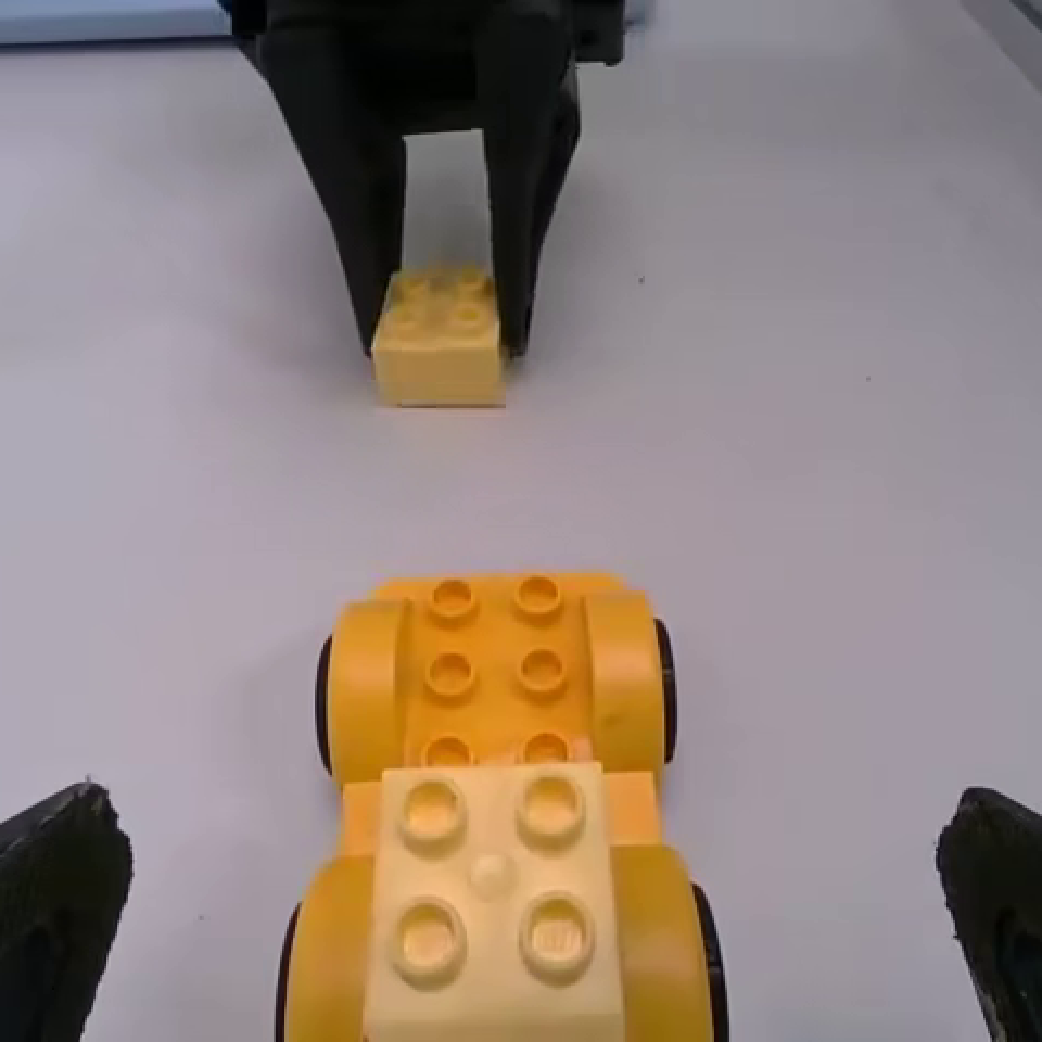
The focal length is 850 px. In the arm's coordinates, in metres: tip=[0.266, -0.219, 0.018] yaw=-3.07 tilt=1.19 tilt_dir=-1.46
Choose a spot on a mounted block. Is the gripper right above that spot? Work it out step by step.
Mounted block: pixel (496, 923)
Going straight down, the gripper lands at: (542, 897)
Gap right in the picture ≈ -0.006 m
Gap up in the picture ≈ -0.003 m
Picture right, in the arm's axes = (cos(yaw), sin(yaw)) = (cos(-3.07), sin(-3.07)) = (-0.997, -0.072)
Picture up, in the arm's axes = (-sin(yaw), cos(yaw)) = (0.072, -0.997)
Move = gap right * picture right + gap up * picture up = -0.006 * (-0.997, -0.072) + (-0.003) * (0.072, -0.997) = (0.006, 0.003) m
Goal = tip + move = (0.266, -0.219) + (0.006, 0.003) = (0.272, -0.216) m
Length of the move = sqrt(0.006^2 + 0.003^2) = 0.007 m
Lined up (within 0.02 m)? 0.007 < 0.02, so yes
